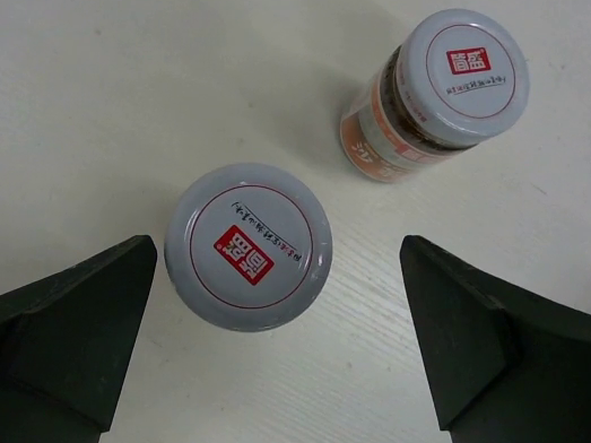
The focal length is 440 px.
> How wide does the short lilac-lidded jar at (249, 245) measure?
Around 0.060 meters.
